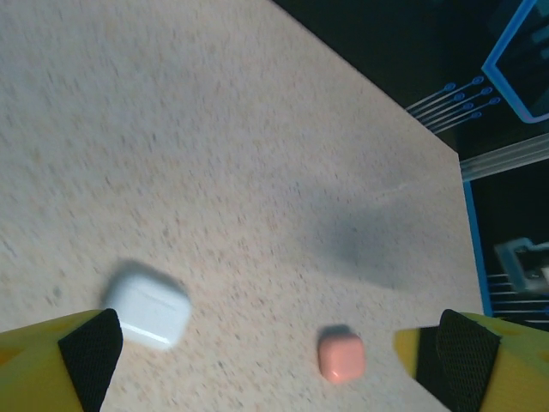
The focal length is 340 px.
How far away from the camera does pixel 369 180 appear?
1.621 ft

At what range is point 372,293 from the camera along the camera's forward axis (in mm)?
431

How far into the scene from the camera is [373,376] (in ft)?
1.284

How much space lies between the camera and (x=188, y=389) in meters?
0.254

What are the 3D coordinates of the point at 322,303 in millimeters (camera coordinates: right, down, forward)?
(53, 108, 369)

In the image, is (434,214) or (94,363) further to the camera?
(434,214)

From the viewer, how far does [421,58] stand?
530mm

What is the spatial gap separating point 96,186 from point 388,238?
1.270 feet

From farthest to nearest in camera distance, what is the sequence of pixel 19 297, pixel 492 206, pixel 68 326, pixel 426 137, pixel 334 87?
pixel 492 206 > pixel 426 137 > pixel 334 87 > pixel 19 297 > pixel 68 326

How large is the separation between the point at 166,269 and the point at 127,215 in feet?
0.170

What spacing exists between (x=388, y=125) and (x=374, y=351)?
36.9cm

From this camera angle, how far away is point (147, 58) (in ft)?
0.998

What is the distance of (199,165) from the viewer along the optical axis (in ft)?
1.023

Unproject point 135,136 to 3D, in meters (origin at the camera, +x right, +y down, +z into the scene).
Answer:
(-0.116, -0.057, 0.278)

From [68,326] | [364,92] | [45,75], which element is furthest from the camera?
[364,92]

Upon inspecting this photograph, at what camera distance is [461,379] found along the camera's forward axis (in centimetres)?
8.4

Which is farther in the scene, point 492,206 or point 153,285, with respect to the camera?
point 492,206

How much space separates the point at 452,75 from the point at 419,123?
12.5 centimetres

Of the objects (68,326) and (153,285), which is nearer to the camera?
(68,326)

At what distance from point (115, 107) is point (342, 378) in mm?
330

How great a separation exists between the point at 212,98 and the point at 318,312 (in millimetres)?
252

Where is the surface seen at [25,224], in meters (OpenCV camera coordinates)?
(-0.162, 0.012, 0.215)

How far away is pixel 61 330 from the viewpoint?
7.6cm
